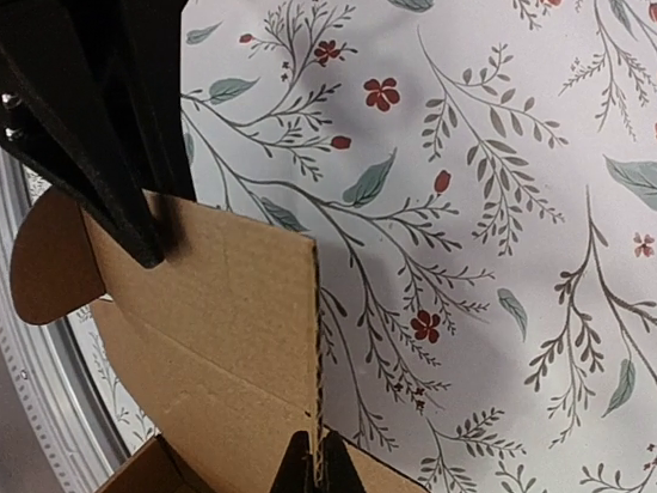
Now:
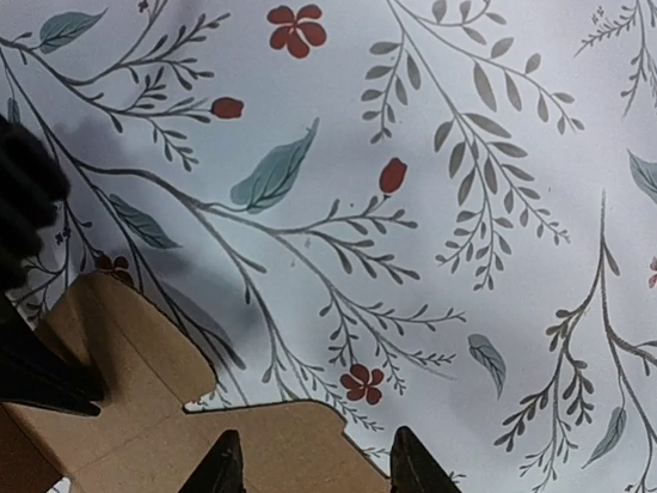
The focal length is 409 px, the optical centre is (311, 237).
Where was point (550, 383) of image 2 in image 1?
[563, 331]
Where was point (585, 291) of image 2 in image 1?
[581, 258]
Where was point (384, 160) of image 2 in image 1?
[436, 172]
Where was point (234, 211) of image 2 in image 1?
[345, 206]
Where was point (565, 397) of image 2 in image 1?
[577, 345]
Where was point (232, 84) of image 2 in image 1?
[343, 127]
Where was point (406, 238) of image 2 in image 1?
[452, 221]
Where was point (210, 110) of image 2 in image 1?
[330, 144]
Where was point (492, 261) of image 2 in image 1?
[510, 235]
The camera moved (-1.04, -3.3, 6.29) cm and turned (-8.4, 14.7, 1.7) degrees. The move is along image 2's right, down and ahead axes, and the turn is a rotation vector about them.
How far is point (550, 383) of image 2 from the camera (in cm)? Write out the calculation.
Match in image 1: (563, 331)
Lens distortion: too large to triangulate
Depth: about 10.9 cm
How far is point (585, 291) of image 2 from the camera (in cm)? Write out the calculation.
Match in image 1: (581, 258)
Lens distortion: too large to triangulate
Depth: about 10.1 cm
